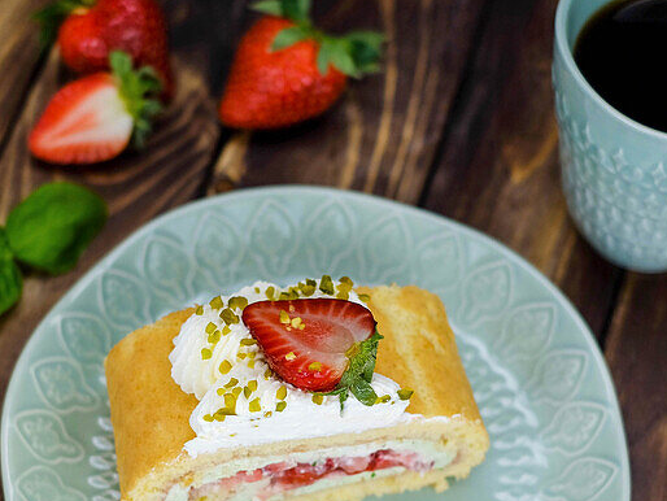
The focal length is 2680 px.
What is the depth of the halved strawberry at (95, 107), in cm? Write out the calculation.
Edge pixels: (38, 159), (158, 74)
Real size ≈ 5.2 cm
Size in pixels = sqrt((158 - 38)^2 + (159 - 74)^2) = 147 px
Distance = focal length * real size / size in pixels = 2680 * 5.2 / 147 = 94.8 cm
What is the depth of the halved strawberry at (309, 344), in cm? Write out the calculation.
Edge pixels: (243, 323), (376, 323)
Real size ≈ 4.3 cm
Size in pixels = 376 - 243 = 133 px
Distance = focal length * real size / size in pixels = 2680 * 4.3 / 133 = 86.6 cm
